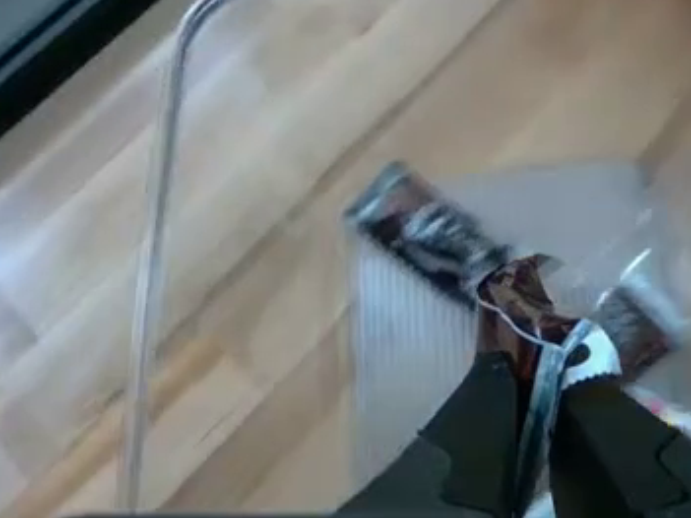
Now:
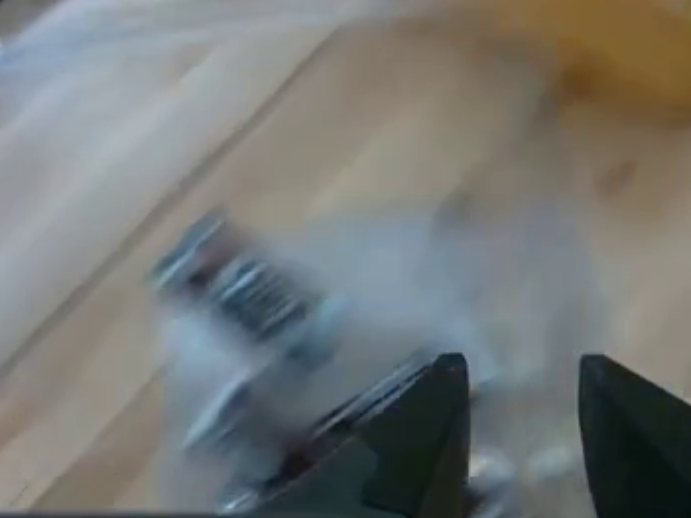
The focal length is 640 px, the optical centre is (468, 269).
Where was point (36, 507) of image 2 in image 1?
[226, 445]
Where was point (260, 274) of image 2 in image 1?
[450, 221]
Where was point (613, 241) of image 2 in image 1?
out of view
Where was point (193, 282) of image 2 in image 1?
[380, 228]
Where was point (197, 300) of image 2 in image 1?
[382, 249]
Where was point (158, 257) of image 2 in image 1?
[341, 207]
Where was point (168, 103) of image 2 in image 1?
[348, 60]
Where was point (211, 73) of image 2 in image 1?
[390, 31]
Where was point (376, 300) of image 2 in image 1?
[564, 255]
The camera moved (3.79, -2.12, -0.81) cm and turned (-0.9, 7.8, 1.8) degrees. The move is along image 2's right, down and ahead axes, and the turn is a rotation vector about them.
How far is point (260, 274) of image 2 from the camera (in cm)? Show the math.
Match in image 1: (450, 221)
Lens distortion: small
Without the rotation = (450, 221) rotated by (0.9, -7.8, -1.8) degrees = (360, 212)
Parallax in x = 360 - 260 = 100 px
Pixels from centre = 360 - 468 = -108 px
Depth = (focal length × move right - pixels from centre × move ahead) / parallax = (640 × 3.79 - (-108) × (-0.81)) / 100 = (2425.6 - 87.48) / 100 = 2338.12 / 100 = 23.4 cm
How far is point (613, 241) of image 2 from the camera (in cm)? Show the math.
Match in image 1: out of view, so can't triangulate
Estimated depth ≈ 25.5 cm
